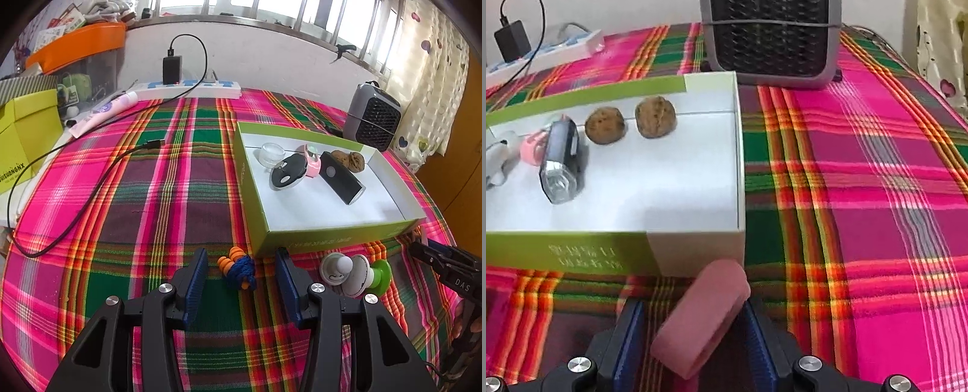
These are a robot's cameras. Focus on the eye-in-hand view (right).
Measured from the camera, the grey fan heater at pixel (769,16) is 21cm away.
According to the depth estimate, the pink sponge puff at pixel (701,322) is 10cm from the camera.
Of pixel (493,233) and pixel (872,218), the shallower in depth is pixel (493,233).
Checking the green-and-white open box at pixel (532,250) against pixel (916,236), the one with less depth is the green-and-white open box at pixel (532,250).
